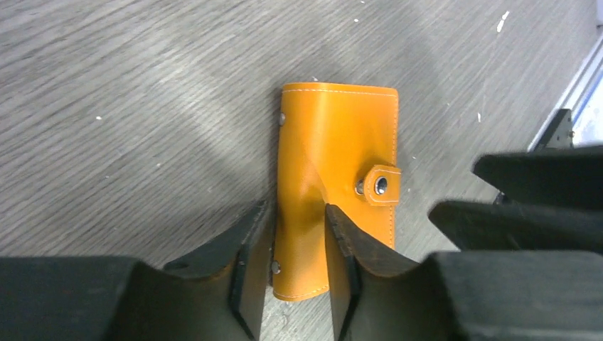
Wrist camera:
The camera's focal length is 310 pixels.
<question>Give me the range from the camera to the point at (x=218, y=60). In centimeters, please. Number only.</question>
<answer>12.9</answer>
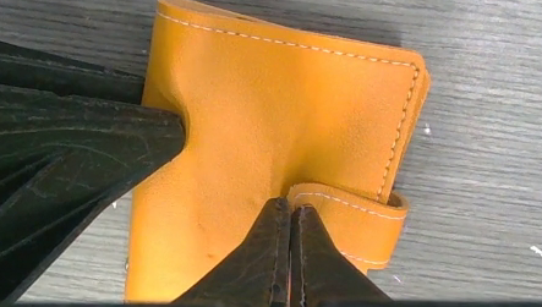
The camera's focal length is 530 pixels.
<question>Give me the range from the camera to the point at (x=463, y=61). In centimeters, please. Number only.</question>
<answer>14.9</answer>
